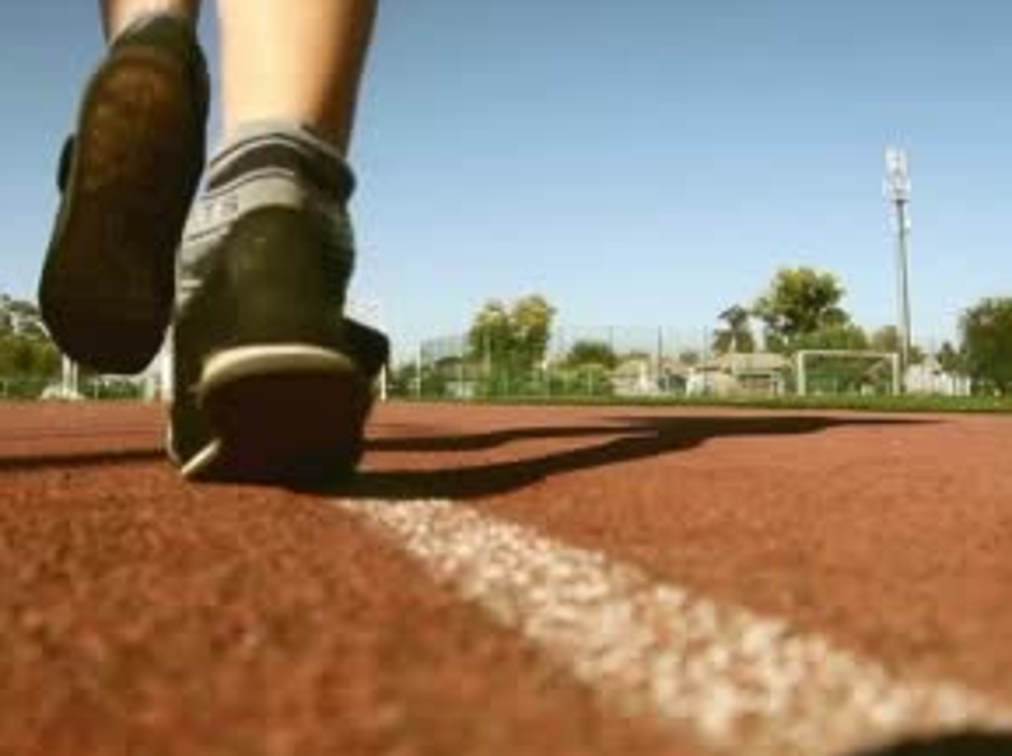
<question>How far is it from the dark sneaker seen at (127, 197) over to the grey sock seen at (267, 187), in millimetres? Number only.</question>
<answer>150</answer>
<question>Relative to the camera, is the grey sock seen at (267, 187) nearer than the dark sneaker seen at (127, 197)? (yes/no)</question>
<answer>yes</answer>
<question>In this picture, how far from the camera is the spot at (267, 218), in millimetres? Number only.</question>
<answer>684</answer>
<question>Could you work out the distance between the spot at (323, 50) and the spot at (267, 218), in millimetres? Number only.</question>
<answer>121</answer>
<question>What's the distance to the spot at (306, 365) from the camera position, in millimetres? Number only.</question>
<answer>652</answer>
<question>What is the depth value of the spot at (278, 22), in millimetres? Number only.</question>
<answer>727</answer>
